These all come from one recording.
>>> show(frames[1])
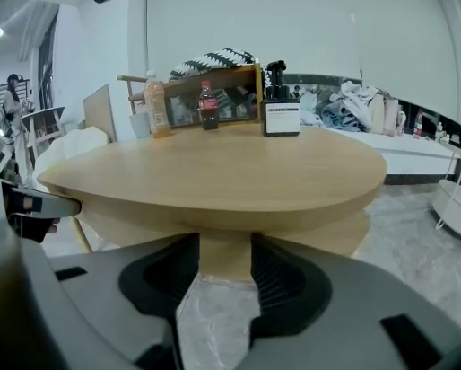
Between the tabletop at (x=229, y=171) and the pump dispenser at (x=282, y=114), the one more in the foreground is the tabletop.
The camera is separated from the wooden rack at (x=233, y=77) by 48.1 cm.
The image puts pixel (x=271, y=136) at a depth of 23.4 cm.
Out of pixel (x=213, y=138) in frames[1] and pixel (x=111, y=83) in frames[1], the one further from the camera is pixel (x=111, y=83) in frames[1].
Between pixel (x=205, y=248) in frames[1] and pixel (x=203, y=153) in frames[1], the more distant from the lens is pixel (x=203, y=153) in frames[1].
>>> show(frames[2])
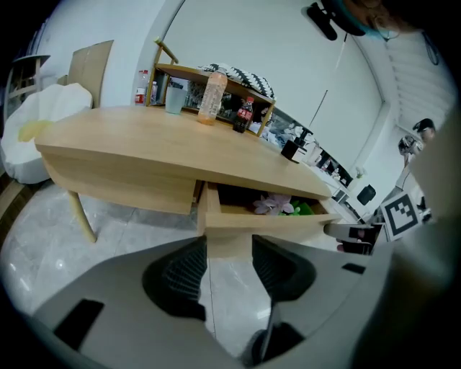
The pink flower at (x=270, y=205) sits 20.1 cm from the camera.
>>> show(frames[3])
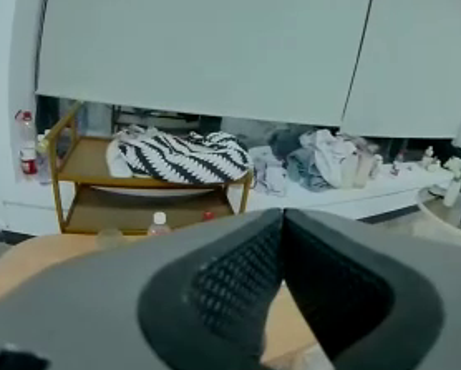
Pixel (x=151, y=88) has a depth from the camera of 113.7 cm.
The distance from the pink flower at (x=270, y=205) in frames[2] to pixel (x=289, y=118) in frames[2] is 126.9 cm.
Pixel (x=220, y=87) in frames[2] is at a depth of 28.4 cm.
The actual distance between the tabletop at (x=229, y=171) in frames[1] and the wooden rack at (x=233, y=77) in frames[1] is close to 58.0 cm.
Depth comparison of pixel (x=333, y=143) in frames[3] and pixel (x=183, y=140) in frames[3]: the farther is pixel (x=333, y=143) in frames[3].
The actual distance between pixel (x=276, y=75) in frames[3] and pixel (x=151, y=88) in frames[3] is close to 64.1 cm.
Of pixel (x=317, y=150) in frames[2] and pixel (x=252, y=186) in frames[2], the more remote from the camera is pixel (x=317, y=150) in frames[2].
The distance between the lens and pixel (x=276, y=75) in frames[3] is 122.1 cm.
